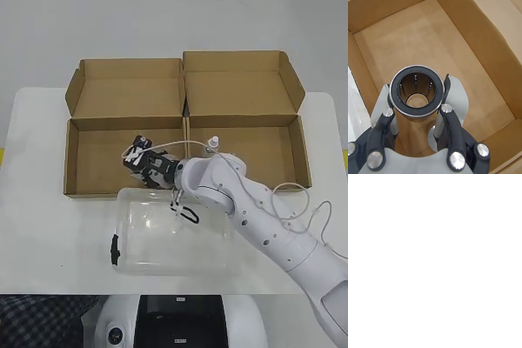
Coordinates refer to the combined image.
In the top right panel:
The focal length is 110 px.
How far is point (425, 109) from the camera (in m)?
0.098
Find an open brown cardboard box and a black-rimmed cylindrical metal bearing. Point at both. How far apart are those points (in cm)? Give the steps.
Open brown cardboard box: pixel (420, 43), depth ~ 21.9 cm
Black-rimmed cylindrical metal bearing: pixel (416, 110), depth ~ 9.8 cm
Gap in the image plane ~ 10.3 cm
Depth gap = 21.9 - 9.8 = 12.1 cm
Distance = sqrt(gap in the image plane**2 + depth gap**2) = sqrt(10.3**2 + 12.1**2) = 15.9 cm
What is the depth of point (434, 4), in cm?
23.5
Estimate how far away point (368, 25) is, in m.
0.226
